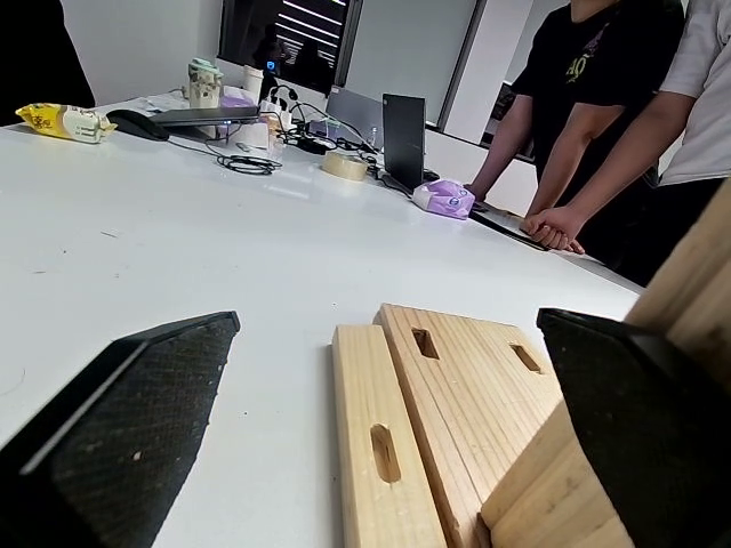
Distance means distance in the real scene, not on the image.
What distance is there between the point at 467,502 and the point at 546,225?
0.836 metres

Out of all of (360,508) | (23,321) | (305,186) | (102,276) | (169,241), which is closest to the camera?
(360,508)

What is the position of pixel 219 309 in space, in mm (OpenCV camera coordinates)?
(-112, 10, 246)

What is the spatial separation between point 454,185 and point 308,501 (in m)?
0.787

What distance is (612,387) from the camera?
6.6cm

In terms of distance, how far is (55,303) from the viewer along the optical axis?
0.675 feet

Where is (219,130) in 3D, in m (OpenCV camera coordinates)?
(-0.376, -0.395, 0.830)

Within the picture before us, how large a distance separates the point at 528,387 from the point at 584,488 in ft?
0.447

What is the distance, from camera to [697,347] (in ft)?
0.212

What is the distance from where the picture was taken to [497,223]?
2.993 ft

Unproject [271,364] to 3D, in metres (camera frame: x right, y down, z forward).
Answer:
(-0.065, 0.042, 0.211)

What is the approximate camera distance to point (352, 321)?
0.947 ft

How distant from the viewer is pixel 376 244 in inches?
19.20

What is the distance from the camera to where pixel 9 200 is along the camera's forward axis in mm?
294

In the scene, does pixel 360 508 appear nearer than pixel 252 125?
Yes

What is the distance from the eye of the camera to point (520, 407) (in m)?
0.217

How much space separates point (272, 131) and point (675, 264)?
1265 millimetres

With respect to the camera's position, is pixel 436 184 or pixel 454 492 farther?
pixel 436 184

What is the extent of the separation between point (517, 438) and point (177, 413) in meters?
0.179

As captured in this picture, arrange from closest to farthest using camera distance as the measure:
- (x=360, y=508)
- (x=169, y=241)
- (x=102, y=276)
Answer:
1. (x=360, y=508)
2. (x=102, y=276)
3. (x=169, y=241)

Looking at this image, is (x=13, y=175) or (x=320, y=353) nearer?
(x=320, y=353)

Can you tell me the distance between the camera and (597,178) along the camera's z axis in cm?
80.5

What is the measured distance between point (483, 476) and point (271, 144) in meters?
1.063
